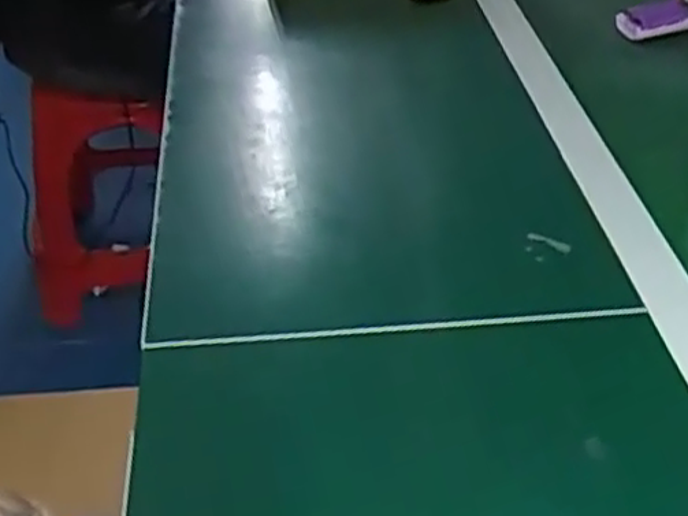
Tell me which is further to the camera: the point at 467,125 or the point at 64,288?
the point at 64,288

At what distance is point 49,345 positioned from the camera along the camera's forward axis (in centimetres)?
149.9

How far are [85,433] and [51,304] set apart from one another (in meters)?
0.535

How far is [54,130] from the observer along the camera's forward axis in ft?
4.566

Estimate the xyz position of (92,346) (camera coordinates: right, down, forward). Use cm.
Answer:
(-40.6, 14.3, 147.8)

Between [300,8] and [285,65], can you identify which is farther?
[300,8]

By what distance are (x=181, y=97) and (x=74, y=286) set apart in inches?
32.32

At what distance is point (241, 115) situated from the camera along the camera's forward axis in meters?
0.665

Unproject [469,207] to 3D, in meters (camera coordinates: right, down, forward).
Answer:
(0.103, -0.041, 0.711)

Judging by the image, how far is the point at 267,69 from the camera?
0.755 meters

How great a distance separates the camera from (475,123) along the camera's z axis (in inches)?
27.22

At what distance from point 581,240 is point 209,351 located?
1.107 feet

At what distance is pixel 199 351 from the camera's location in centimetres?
49.9

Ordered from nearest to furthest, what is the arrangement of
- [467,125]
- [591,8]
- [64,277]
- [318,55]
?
[467,125] → [318,55] → [591,8] → [64,277]

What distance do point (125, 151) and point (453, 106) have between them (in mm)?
1077

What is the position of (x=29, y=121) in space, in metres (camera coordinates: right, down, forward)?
(-0.490, -0.215, 1.419)

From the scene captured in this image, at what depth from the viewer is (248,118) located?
0.676m

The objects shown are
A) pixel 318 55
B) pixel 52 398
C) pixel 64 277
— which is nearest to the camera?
pixel 318 55

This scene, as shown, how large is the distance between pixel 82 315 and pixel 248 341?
105.2cm

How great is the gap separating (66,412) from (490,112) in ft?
1.935

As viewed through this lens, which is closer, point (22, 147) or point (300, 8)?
point (300, 8)

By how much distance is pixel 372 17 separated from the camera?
83.0 cm

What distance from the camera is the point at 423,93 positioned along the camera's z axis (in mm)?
718
